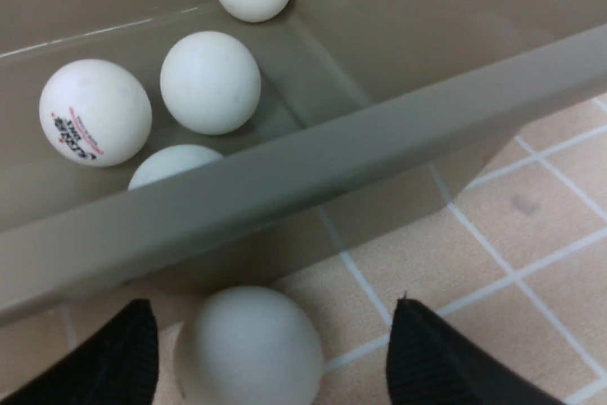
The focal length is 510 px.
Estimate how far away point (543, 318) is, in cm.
16.9
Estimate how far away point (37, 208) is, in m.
0.193
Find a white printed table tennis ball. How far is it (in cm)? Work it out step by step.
Location: (95, 107)
Edge pixels: (95, 59), (95, 166)
Span in pixels = 166 - 59 = 107 px
Physical span ≈ 3.9 cm
Distance = focal length * physical span / span in pixels = 510 * 3.9 / 107 = 18.6 cm
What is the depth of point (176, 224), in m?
0.080
